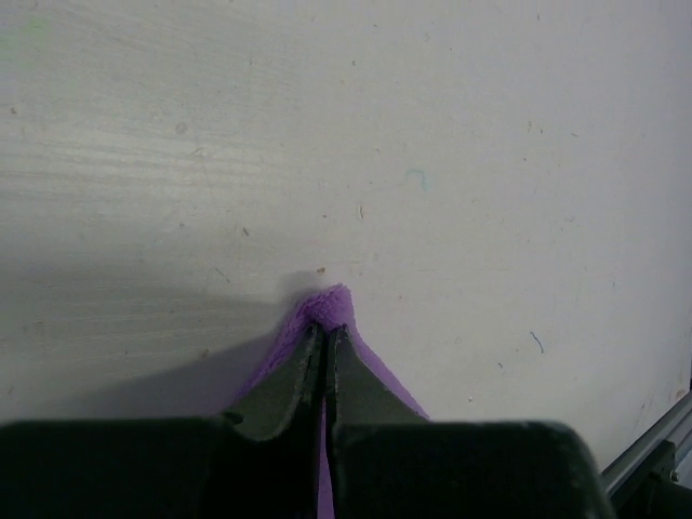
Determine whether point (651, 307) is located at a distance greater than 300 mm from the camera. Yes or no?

yes

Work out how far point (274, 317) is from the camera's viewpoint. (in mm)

Estimated at 145 mm.

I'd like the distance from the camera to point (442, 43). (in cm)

Roughly 19.3 cm.

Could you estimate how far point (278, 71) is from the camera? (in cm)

Its depth is about 14.1 cm.

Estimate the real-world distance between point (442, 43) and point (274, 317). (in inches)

My estimate is 5.8 in.

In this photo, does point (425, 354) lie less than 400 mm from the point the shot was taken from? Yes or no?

yes

